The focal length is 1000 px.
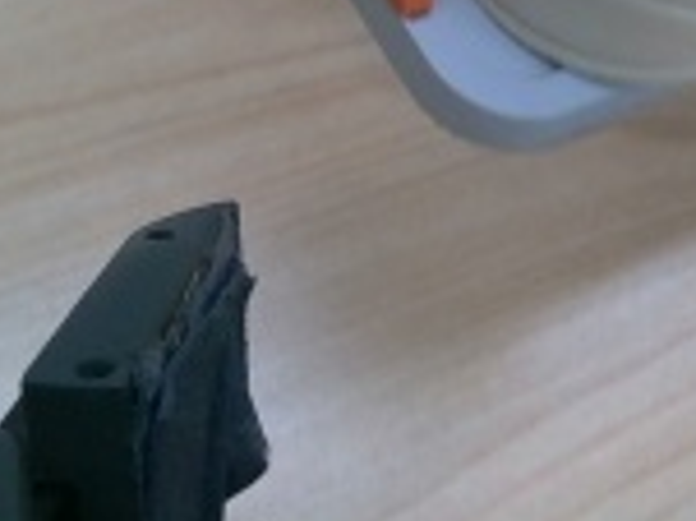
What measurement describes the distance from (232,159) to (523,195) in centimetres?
5.8

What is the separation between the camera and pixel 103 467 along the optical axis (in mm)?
74

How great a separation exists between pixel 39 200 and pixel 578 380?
0.104 m

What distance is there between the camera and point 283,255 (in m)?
0.186

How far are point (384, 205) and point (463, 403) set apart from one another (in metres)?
0.041

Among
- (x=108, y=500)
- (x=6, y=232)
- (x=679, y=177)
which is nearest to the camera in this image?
(x=108, y=500)

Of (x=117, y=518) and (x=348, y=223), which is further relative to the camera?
(x=348, y=223)

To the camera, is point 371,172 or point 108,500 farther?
point 371,172

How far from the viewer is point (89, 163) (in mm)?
186

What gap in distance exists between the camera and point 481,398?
18.1 cm

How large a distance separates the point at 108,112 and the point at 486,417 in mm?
90

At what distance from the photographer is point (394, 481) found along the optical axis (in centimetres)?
17.2

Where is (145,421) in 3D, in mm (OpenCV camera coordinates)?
(-15, 12, 74)

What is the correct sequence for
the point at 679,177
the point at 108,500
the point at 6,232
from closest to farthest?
the point at 108,500
the point at 6,232
the point at 679,177

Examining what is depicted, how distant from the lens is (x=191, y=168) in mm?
189

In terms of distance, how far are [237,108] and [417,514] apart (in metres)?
0.084

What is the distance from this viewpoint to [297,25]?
0.208 meters

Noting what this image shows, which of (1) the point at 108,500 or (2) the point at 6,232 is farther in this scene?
(2) the point at 6,232

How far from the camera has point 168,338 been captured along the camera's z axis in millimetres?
80

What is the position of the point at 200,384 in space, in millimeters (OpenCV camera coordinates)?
(-12, 11, 86)

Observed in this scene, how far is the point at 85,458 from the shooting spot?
7.4cm

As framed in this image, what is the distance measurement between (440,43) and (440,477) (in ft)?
0.277

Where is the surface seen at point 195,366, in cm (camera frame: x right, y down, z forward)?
(-1.3, 0.9, 8.5)
